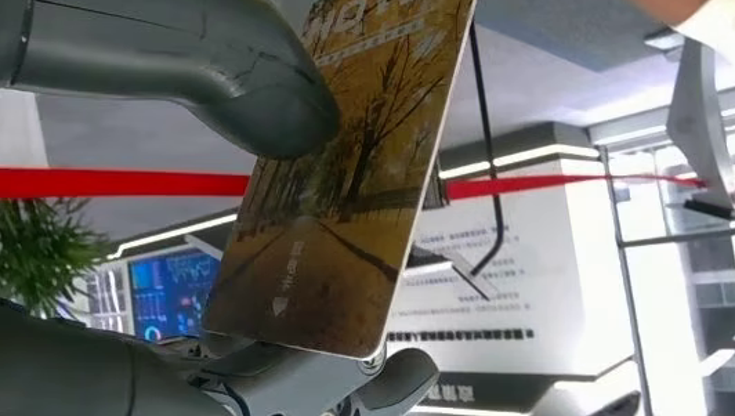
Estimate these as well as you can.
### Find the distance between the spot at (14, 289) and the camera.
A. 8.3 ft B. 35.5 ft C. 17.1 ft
A

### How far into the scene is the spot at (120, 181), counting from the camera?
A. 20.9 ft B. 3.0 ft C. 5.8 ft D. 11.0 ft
B

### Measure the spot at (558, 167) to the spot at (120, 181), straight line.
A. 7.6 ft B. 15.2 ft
B

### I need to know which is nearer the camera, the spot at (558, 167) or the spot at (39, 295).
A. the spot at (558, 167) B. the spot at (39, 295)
B

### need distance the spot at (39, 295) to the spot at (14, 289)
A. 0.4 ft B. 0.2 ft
A

